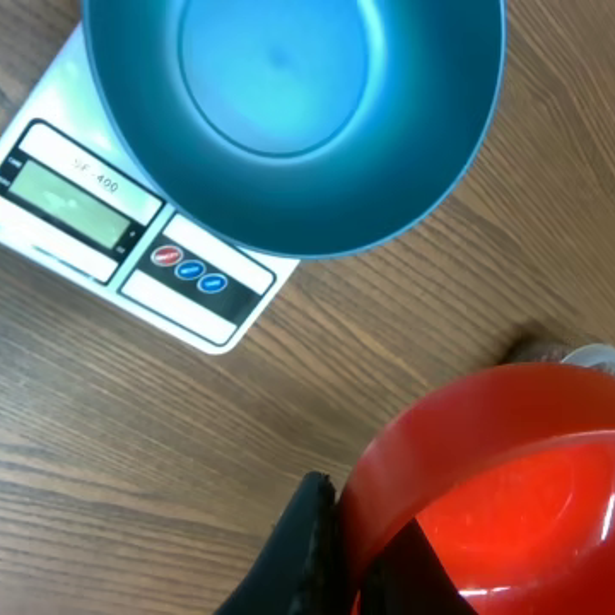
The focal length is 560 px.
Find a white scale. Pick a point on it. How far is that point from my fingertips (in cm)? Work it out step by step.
Where the fingertips would meet: pixel (354, 505), depth: about 9.5 cm
White scale: pixel (62, 202), depth: about 26.6 cm
Forward = object depth - fingertip depth = 26.6 - 9.5 = 17.1 cm
Right of the fingertips: about -14.2 cm
Down from the fingertips: about -8.5 cm
Distance = sqrt(forward^2 + right^2 + down^2) = sqrt(17.1^2 + (-14.2)^2 + (-8.5)^2) = 23.8 cm
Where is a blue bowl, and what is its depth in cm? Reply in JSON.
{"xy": [301, 108], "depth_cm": 28.1}
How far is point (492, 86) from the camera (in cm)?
24.4
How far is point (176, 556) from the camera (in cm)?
37.6
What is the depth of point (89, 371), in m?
0.31
